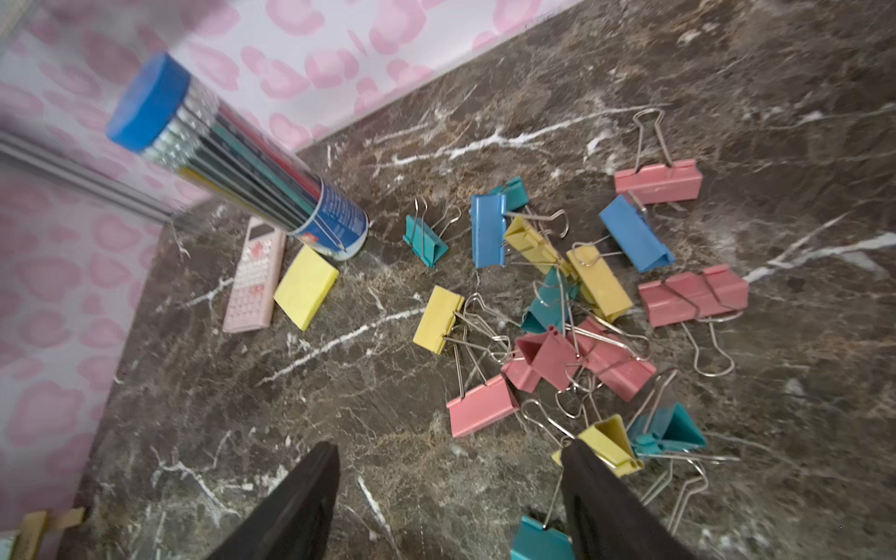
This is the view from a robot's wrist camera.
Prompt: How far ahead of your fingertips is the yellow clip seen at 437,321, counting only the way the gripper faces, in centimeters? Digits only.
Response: 16.5

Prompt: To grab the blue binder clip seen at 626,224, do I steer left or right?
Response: right

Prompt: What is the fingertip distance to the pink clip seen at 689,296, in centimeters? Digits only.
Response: 18.1

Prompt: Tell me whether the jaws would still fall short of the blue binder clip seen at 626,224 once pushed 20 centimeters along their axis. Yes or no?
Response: no

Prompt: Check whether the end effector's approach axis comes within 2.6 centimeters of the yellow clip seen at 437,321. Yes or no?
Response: no

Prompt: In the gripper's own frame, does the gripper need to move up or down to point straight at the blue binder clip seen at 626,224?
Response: up

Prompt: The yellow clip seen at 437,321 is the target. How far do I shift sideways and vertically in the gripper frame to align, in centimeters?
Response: left by 0.8 / down by 6.2

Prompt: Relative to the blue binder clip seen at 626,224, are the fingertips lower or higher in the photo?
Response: lower

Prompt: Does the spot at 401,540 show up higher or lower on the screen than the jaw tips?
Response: lower

